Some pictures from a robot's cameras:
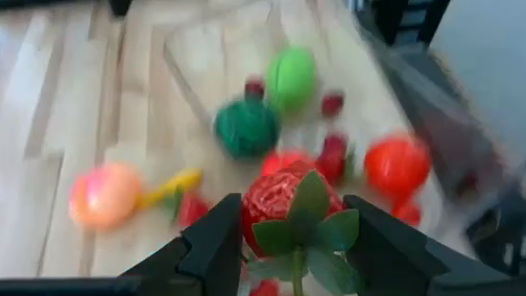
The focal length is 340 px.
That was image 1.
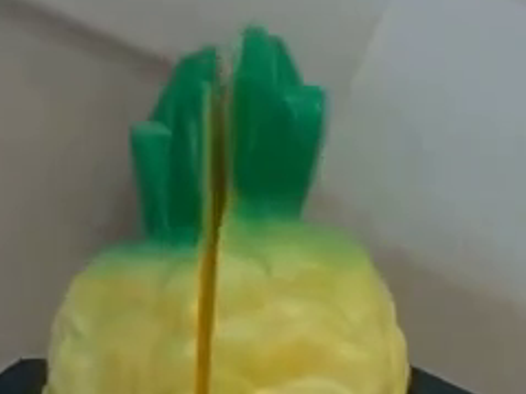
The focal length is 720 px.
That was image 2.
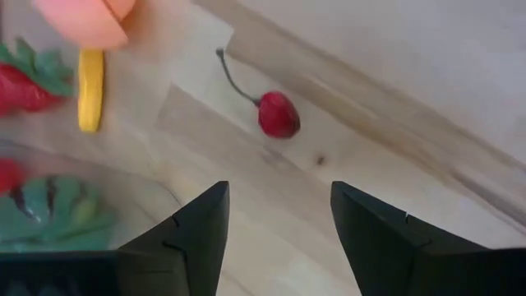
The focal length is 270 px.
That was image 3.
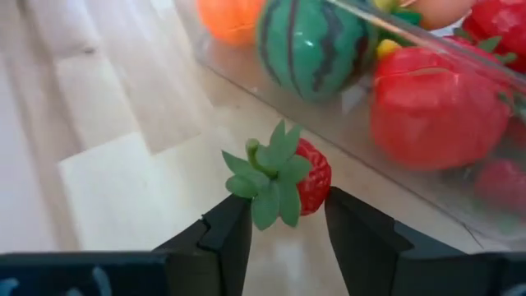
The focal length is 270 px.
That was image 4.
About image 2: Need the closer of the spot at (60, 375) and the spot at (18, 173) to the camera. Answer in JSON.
{"result": "spot at (60, 375)"}
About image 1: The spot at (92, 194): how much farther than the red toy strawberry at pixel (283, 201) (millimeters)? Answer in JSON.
{"result_mm": 189}
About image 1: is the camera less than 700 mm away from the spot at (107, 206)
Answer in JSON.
{"result": true}
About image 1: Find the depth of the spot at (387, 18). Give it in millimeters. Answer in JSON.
{"result_mm": 617}
